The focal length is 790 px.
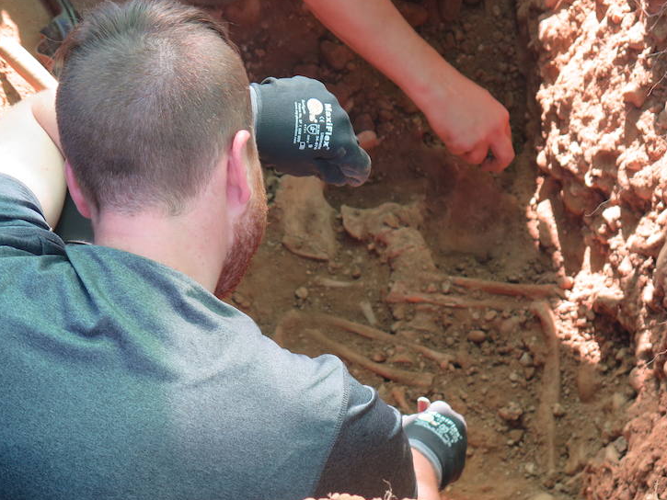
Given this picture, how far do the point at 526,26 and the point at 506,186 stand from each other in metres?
0.55

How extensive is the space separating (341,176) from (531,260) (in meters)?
0.86

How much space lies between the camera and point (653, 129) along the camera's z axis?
202cm

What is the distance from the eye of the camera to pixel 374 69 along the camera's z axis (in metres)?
2.88

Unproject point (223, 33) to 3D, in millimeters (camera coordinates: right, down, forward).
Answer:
(-221, -434, 1567)

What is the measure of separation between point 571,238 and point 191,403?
5.34 feet

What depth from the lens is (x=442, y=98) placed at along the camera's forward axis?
2.48 m

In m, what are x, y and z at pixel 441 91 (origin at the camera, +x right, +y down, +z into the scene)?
(0.34, -0.50, 2.48)

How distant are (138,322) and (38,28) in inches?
66.6

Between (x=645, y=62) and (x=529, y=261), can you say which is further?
(x=529, y=261)

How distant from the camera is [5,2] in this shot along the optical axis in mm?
2494

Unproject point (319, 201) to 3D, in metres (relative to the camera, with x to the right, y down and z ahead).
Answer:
(-0.05, -0.17, 2.72)

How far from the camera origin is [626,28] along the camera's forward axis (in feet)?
7.04

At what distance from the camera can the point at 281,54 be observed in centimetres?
289

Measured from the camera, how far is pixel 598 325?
2.29m

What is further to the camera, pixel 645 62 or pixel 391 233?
pixel 391 233

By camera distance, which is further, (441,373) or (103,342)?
(441,373)

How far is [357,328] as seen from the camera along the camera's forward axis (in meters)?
2.55

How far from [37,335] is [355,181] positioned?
110cm

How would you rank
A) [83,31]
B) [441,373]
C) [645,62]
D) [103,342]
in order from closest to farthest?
[103,342] < [83,31] < [645,62] < [441,373]

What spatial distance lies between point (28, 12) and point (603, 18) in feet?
5.88

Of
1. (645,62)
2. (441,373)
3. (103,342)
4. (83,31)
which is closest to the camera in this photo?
(103,342)

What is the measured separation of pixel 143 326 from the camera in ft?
3.98
